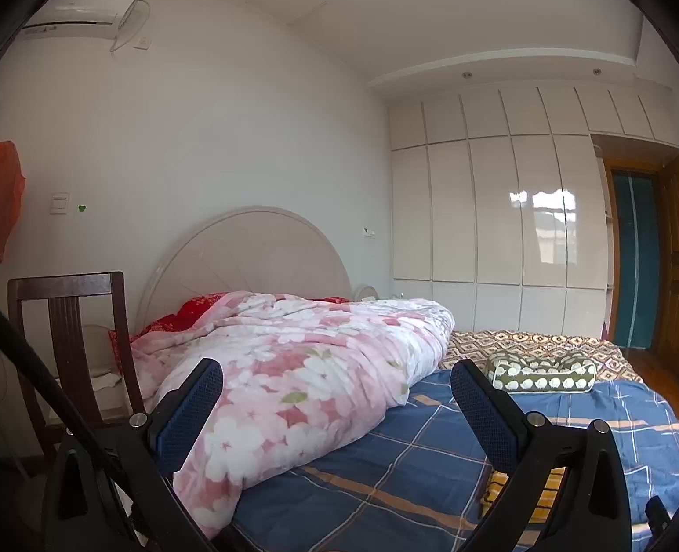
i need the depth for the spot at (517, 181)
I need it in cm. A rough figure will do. Roughly 188 cm
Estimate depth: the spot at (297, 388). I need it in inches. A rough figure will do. Roughly 19 in
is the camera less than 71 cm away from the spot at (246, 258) No
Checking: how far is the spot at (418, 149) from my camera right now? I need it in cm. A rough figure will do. Roughly 241 cm
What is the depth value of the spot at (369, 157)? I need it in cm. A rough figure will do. Roughly 229 cm
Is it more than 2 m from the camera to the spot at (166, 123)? No
